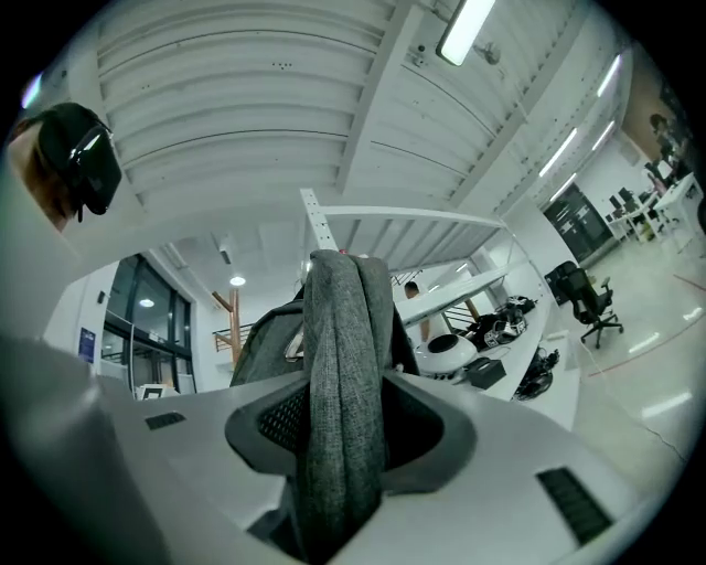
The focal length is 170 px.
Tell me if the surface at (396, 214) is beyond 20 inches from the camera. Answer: Yes.
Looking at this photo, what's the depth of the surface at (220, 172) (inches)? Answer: 38.9 inches.
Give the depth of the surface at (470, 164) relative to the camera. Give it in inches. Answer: 77.1 inches.
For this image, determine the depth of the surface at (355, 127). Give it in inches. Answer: 43.4 inches.
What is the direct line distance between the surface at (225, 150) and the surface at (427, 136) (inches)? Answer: 77.4 inches.
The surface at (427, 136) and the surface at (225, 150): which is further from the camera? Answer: The surface at (427, 136).
